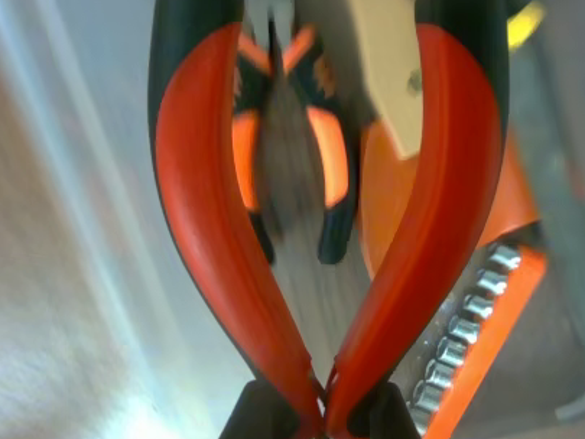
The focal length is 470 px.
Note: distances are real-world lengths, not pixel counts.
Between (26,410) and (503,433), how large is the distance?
248mm

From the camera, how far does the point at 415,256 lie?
7.3 centimetres

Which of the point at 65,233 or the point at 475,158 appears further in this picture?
the point at 65,233

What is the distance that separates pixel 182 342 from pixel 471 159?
0.19 meters

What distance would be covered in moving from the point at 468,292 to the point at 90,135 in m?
0.18

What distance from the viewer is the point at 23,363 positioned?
0.24m

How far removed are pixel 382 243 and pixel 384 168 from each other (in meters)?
0.03

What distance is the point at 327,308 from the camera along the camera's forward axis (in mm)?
220

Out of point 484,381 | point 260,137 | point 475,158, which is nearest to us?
point 475,158

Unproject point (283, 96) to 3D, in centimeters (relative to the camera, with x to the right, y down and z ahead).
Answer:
(-0.3, -5.1, 19.5)

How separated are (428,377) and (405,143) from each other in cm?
11.0

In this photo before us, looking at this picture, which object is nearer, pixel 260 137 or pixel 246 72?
pixel 246 72

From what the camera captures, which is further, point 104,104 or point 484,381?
point 484,381

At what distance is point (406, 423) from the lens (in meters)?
0.07

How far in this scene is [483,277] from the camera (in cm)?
20.2

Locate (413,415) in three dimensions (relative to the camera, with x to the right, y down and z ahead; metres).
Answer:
(0.058, 0.093, 0.216)

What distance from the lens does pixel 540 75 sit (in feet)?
0.61

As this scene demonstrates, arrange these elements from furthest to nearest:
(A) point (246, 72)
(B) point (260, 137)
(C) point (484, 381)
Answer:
(C) point (484, 381) → (B) point (260, 137) → (A) point (246, 72)

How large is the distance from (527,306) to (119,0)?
0.22 meters

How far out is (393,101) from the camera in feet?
0.58

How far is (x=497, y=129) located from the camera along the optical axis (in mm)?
69

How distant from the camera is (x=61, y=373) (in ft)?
0.79

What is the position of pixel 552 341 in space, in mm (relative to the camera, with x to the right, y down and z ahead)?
(126, 59, 217)
